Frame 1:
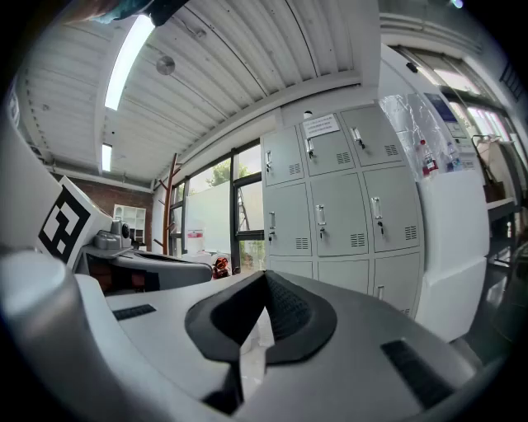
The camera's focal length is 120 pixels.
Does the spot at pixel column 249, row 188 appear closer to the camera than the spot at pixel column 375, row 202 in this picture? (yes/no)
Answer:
no
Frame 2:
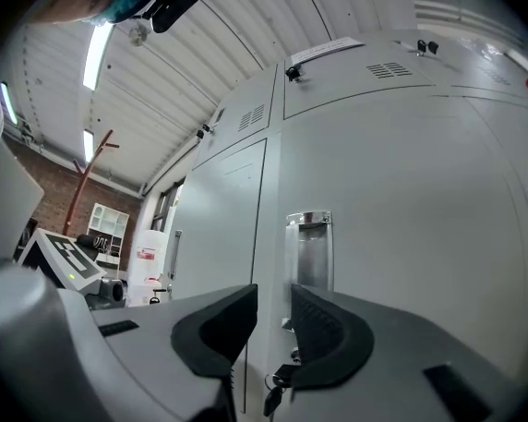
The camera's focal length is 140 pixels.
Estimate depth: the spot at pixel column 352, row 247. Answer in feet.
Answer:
0.3
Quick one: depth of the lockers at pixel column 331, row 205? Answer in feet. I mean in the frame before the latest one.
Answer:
2.0
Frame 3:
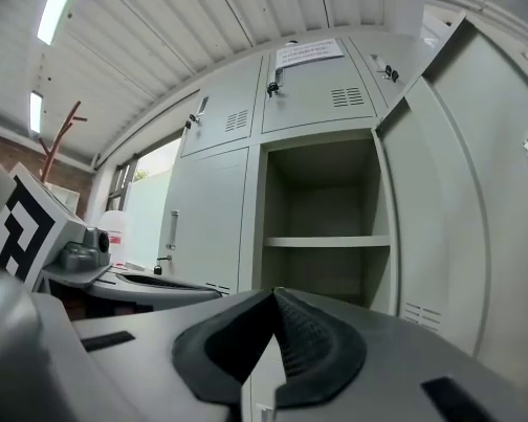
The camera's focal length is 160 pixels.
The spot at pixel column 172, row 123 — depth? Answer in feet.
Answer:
5.9
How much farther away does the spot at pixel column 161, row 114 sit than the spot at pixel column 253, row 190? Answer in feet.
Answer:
4.4
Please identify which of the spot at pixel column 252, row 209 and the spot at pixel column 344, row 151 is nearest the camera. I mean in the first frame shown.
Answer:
spot at pixel column 344, row 151
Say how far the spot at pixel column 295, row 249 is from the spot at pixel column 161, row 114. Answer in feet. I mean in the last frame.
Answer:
7.4
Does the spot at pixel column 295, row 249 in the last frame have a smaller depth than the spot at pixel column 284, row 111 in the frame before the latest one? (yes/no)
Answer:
no
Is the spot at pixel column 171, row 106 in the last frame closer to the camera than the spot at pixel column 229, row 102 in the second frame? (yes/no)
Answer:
no
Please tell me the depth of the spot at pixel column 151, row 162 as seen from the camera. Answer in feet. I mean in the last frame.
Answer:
7.1
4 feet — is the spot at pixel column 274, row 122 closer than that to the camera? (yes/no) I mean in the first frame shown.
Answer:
no
